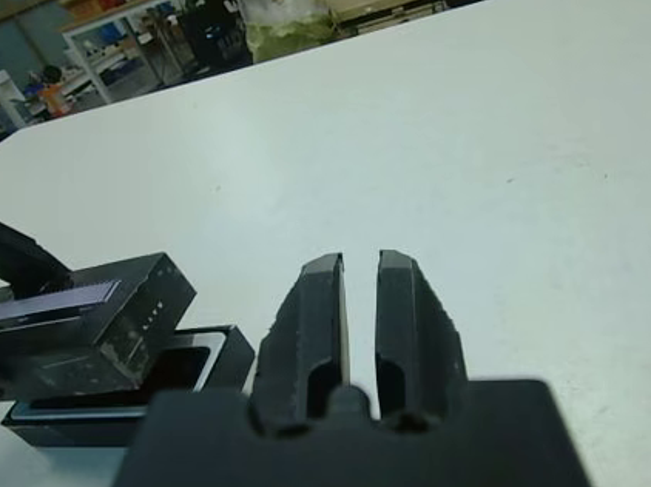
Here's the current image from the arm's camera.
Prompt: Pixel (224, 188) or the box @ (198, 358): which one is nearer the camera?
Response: Measured from the camera, the closer of pixel (224, 188) and the box @ (198, 358) is the box @ (198, 358).

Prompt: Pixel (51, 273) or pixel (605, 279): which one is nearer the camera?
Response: Measured from the camera, the closer of pixel (51, 273) and pixel (605, 279) is pixel (605, 279).

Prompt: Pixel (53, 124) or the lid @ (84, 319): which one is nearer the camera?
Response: Measured from the camera, the closer of pixel (53, 124) and the lid @ (84, 319) is the lid @ (84, 319).

